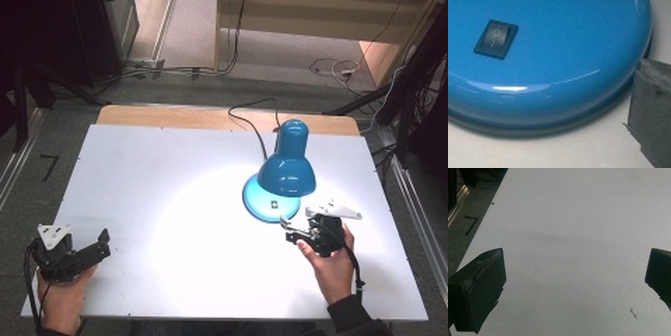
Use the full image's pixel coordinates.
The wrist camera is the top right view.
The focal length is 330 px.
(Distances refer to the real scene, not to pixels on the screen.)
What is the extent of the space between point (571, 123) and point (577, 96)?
15 millimetres

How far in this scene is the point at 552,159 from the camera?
0.15 meters

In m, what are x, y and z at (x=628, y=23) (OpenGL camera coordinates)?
(0.033, 0.030, -0.169)

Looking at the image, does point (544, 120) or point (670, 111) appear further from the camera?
point (544, 120)

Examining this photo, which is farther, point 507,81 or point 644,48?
point 644,48

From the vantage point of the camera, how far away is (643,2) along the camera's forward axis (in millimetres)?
177

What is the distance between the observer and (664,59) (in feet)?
0.62

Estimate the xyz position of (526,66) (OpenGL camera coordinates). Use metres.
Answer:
(-0.016, 0.008, -0.149)

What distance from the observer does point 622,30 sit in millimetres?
166

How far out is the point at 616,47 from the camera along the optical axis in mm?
161

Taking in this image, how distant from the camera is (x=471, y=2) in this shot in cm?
16.7

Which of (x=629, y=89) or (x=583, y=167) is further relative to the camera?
(x=629, y=89)

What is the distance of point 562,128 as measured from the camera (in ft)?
0.52

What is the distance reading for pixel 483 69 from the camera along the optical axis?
0.479 ft

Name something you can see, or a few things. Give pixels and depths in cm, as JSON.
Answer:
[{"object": "black rocker switch", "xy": [496, 39], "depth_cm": 15.3}]

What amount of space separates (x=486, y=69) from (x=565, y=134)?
0.161 feet

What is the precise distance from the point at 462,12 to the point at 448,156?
0.07 meters
